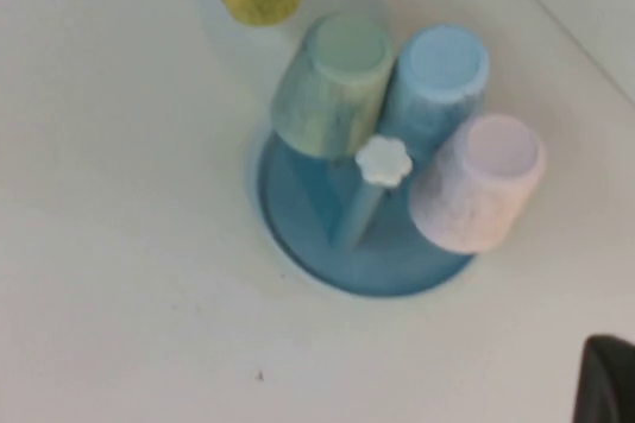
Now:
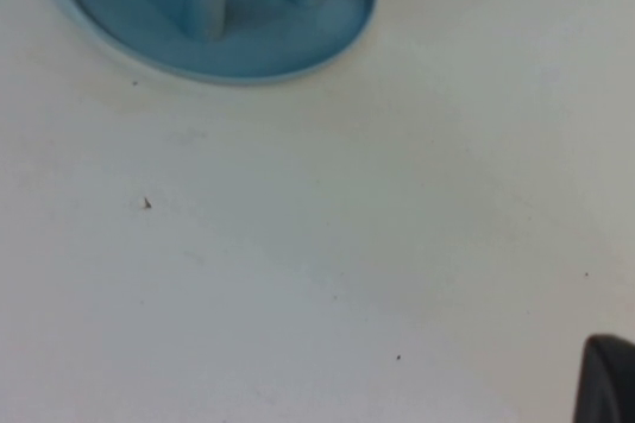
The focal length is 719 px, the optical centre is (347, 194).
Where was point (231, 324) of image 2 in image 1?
out of view
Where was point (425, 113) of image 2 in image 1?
[489, 352]
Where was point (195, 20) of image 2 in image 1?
[339, 240]
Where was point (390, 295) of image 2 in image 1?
out of view
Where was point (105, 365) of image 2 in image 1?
out of view
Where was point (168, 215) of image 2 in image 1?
[274, 391]
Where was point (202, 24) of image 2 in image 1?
[343, 243]
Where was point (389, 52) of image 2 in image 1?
[480, 290]
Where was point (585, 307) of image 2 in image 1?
out of view
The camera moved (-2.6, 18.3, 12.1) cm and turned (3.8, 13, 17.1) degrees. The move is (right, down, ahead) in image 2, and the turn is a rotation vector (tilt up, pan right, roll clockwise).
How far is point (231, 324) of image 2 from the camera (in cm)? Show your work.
Match in image 1: out of view, so can't triangulate
Depth by eye ≈ 32.9 cm
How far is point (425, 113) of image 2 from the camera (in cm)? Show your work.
Match in image 1: (489, 352)
Lens distortion: small
With the camera's turn undone = (489, 352) rotated by (-3.8, -13, -17.1) degrees = (374, 373)
Disparity in y = 373 − 113 = 260 px
Pixels from centre = 373 − 194 = 179 px
Depth = (focal length × move down − pixels from centre × move ahead) ÷ disparity = (719 × 18.3 − 179 × 12.1) ÷ 260 = (13157.7 − 2165.9) ÷ 260 = 10991.8 ÷ 260 = 42.3 cm
